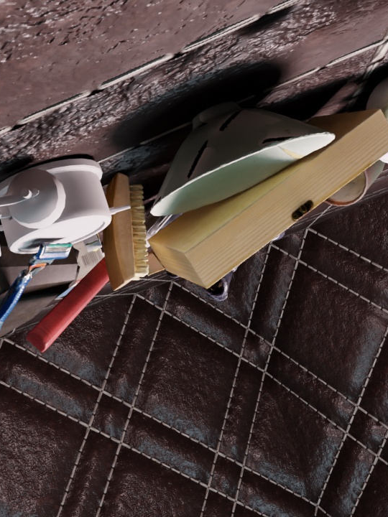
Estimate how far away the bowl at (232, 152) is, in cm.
58.6
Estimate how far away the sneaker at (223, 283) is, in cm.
97.2
